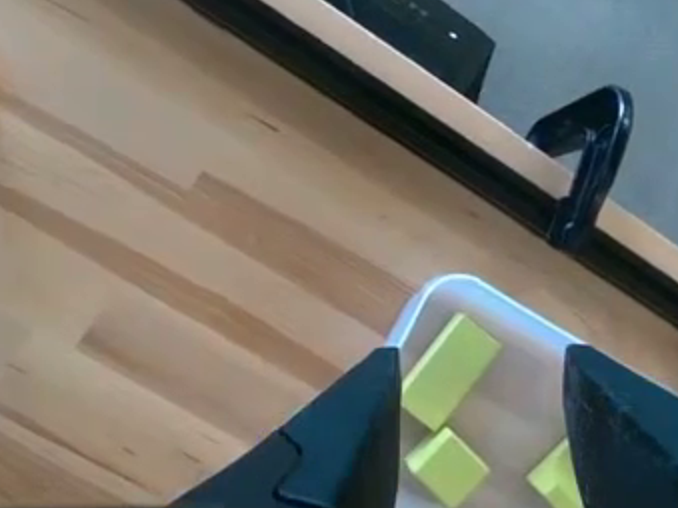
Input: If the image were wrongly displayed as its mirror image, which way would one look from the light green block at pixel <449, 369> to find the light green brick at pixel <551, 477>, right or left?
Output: left
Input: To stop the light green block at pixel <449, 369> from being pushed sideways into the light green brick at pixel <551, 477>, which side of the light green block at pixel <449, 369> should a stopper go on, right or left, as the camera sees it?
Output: right
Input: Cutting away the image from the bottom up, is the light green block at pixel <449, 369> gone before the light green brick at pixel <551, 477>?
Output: no
